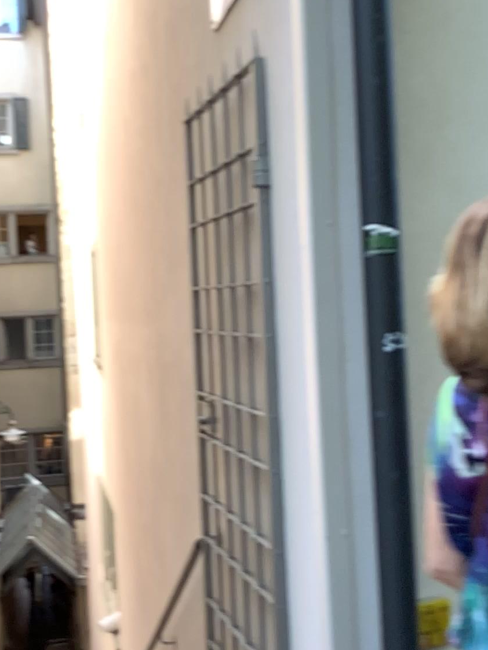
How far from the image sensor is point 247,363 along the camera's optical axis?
2.71 m

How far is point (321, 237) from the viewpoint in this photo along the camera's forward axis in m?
2.11

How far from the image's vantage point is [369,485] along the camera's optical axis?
6.96ft

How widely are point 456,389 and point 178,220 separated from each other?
9.42 feet

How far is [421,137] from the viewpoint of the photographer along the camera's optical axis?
2.27m

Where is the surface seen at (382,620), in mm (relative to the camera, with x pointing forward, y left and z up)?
(2127, -319, -680)

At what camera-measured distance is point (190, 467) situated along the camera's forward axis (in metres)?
4.27

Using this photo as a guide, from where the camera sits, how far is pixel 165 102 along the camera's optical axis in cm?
409

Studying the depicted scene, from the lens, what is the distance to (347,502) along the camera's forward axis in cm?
214

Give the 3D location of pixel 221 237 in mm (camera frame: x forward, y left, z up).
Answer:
(2989, 73, 285)

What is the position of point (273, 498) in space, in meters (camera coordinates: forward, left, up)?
(2.53, -0.08, -0.48)

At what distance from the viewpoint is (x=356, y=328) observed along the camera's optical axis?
6.88 ft

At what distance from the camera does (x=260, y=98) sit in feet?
8.29

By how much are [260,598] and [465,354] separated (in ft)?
5.70
